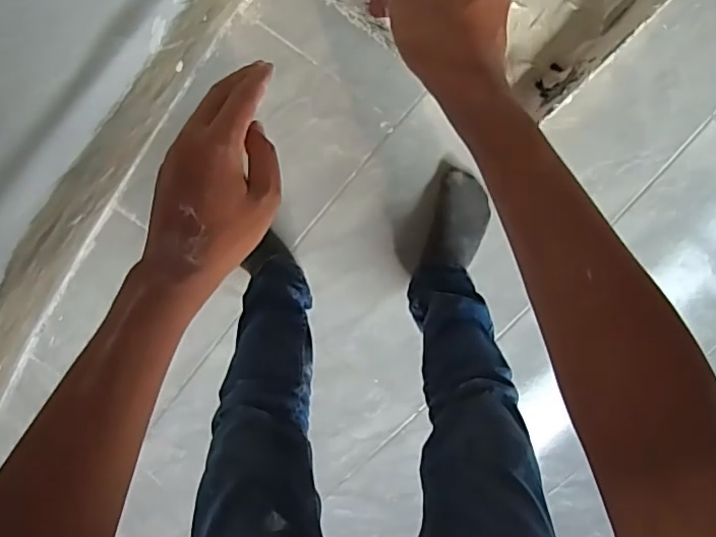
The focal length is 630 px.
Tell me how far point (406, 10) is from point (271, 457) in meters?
0.457

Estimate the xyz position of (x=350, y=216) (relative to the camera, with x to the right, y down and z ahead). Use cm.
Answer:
(-1.2, -8.8, 105.7)

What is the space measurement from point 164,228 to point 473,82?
0.199m

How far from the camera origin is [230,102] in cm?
37.2

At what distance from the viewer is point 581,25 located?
463 mm

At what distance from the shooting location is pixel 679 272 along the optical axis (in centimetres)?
111.0

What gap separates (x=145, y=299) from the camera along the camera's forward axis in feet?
1.098

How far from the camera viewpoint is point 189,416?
1232 millimetres

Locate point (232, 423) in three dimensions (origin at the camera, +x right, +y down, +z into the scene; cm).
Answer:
(-13.7, 16.8, 65.8)

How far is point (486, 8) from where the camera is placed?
344 millimetres

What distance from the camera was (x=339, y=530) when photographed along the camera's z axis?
137.4 cm

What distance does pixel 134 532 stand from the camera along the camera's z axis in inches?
53.99

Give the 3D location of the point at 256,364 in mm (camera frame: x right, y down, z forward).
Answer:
(-129, 122, 778)

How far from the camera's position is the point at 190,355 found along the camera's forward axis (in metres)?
1.171
